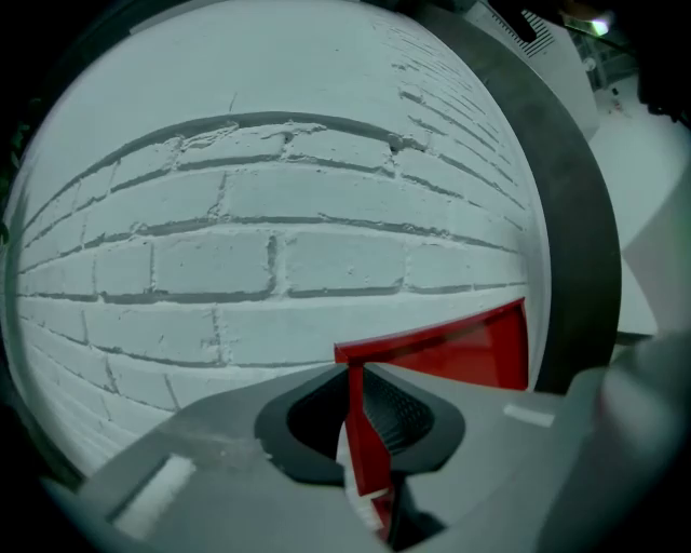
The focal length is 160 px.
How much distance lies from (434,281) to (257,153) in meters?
0.226

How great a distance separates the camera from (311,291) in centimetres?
13.6

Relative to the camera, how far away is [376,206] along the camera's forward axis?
0.501ft

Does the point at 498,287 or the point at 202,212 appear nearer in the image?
the point at 202,212

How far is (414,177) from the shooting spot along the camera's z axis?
167mm

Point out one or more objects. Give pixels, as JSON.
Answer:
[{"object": "thin red lid", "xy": [464, 351]}]

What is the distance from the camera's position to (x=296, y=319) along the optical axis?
0.133m

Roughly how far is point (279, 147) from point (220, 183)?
6.4 cm

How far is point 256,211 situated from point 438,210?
199mm

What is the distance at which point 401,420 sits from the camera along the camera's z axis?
0.062m

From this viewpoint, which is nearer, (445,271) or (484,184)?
(445,271)

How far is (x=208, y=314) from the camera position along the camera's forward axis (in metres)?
0.112

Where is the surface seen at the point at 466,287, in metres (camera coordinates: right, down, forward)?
(0.158, 0.013, 0.189)

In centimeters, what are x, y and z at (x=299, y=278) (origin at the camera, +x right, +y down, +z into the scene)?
(-4.1, 0.0, 13.3)

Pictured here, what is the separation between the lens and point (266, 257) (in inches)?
4.95

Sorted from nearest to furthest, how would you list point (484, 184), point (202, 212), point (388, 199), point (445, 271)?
point (202, 212)
point (388, 199)
point (445, 271)
point (484, 184)

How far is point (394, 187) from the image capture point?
0.159m
